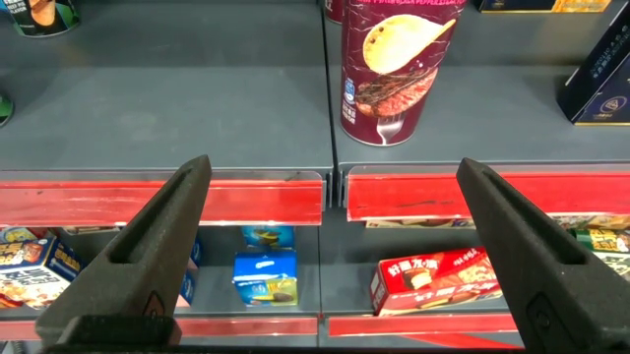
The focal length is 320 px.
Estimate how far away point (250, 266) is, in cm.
46.0
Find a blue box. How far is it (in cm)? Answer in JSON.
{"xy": [266, 270], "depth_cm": 45.7}
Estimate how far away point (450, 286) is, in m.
0.47
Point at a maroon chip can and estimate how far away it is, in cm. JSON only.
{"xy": [397, 32], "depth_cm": 18.7}
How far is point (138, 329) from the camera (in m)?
0.06
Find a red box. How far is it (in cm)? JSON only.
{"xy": [423, 281], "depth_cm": 47.3}
